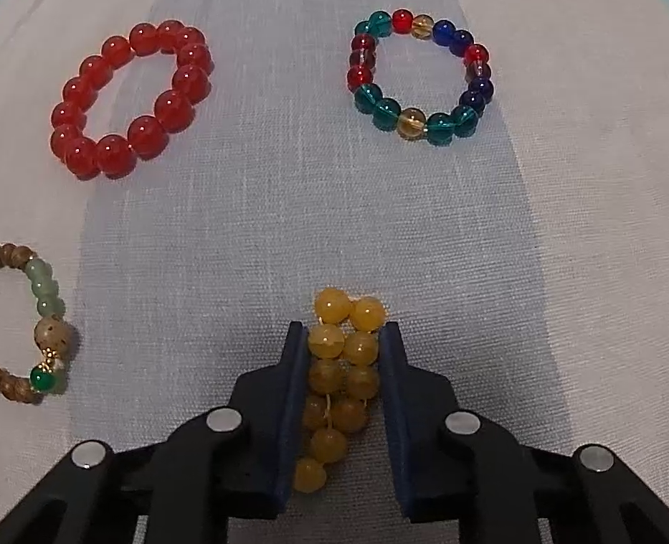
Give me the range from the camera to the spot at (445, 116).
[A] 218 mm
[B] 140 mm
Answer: B
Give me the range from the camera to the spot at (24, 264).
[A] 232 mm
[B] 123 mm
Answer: B
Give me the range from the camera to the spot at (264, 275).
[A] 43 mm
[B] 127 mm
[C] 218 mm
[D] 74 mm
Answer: B
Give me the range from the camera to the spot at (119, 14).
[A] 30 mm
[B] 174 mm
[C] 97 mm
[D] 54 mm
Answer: B
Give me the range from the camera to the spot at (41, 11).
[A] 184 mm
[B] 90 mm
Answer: A
